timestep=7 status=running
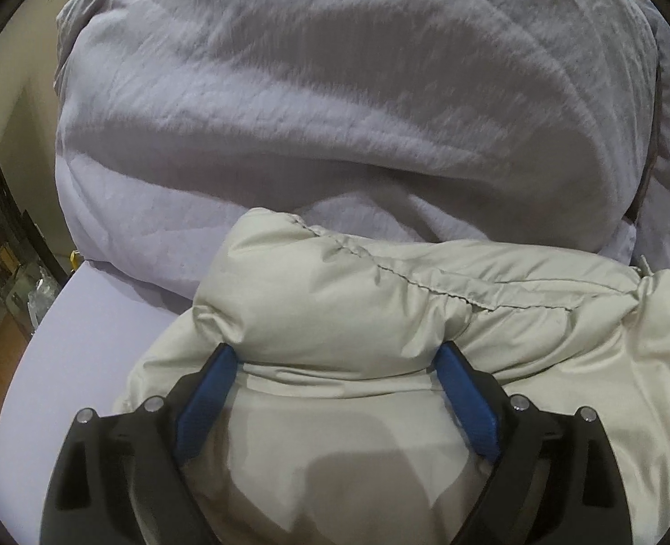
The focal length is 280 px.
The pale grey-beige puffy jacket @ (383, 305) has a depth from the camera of 10.0cm.
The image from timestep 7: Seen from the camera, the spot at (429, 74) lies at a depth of 9.1cm.
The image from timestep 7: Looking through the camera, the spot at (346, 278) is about 10.1cm away.
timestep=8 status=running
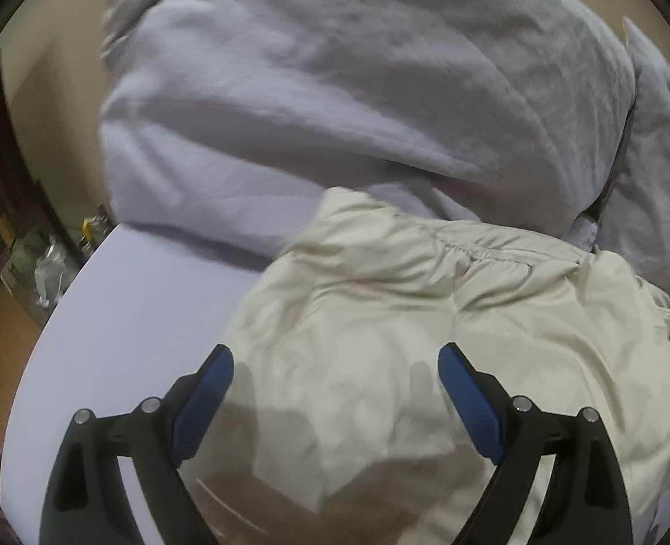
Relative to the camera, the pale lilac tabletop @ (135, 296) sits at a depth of 20.4cm.
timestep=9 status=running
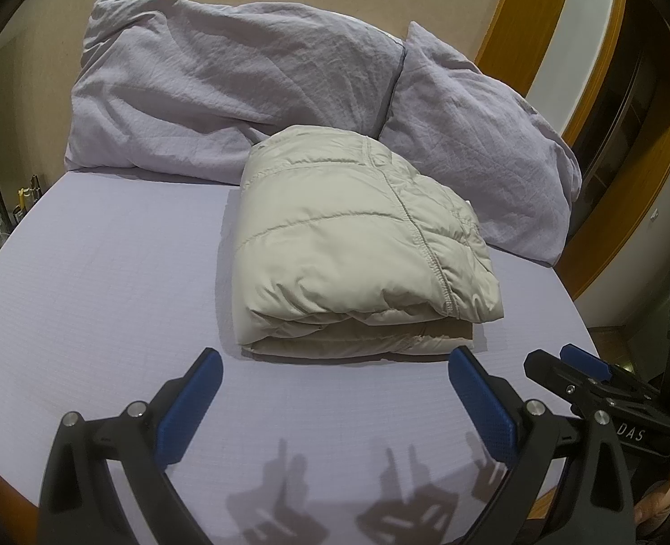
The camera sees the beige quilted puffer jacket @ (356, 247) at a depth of 22.4cm.
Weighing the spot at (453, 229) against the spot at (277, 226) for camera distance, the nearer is the spot at (277, 226).
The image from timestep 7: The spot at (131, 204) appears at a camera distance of 14.8cm.
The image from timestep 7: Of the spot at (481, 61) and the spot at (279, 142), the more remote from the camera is the spot at (279, 142).
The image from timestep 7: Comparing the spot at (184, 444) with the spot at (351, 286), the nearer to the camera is the spot at (184, 444).
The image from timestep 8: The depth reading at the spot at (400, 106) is 16.3cm.
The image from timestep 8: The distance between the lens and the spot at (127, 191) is 25.6cm.
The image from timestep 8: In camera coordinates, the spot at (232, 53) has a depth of 14.6cm.
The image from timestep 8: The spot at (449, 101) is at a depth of 15.4cm.
